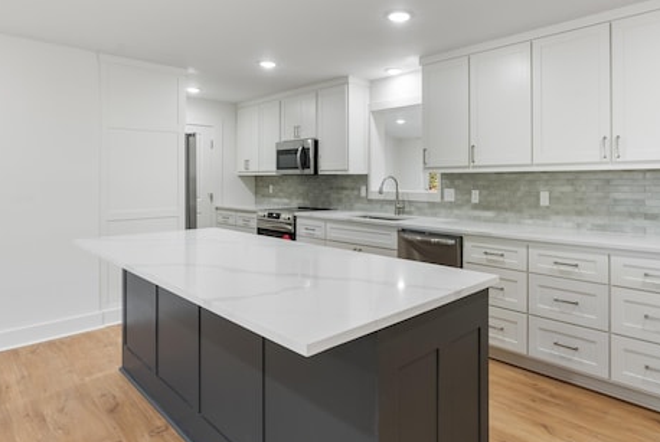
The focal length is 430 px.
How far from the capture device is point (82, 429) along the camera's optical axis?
2421 mm

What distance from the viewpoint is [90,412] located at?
2.58 m

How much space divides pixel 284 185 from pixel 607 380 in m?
4.40

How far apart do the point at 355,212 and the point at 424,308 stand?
3.49 metres

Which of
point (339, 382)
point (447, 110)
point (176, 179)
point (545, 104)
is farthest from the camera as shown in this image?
point (176, 179)

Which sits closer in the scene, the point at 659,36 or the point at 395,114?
the point at 659,36

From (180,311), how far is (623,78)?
2795 mm

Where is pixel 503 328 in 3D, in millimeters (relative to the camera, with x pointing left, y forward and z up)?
(-1162, 2823, -714)

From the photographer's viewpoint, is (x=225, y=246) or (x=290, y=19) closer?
(x=225, y=246)

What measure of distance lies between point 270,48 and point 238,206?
2.63 meters

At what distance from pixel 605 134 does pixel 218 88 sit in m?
4.11

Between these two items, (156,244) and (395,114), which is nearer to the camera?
(156,244)

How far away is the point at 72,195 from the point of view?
12.4ft

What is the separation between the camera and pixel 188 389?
222cm

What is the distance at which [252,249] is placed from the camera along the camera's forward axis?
88.2 inches

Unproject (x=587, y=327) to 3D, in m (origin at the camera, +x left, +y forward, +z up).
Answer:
(-1.50, 2.41, -0.62)

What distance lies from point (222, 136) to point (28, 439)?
13.9 ft

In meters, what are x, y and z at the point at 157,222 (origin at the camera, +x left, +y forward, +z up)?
(1.57, 4.25, 0.00)

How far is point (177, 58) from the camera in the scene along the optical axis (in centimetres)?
389

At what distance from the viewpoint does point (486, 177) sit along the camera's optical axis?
3544 millimetres

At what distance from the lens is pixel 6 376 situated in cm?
311

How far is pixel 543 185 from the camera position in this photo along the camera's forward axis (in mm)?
3139

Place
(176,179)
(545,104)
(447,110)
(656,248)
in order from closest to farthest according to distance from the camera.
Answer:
(656,248) → (545,104) → (447,110) → (176,179)
